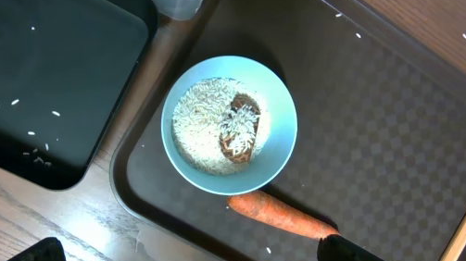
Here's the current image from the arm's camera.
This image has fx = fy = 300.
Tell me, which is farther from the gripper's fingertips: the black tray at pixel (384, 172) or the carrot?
black tray
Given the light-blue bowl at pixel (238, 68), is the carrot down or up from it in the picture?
down
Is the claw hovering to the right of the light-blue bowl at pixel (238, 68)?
no
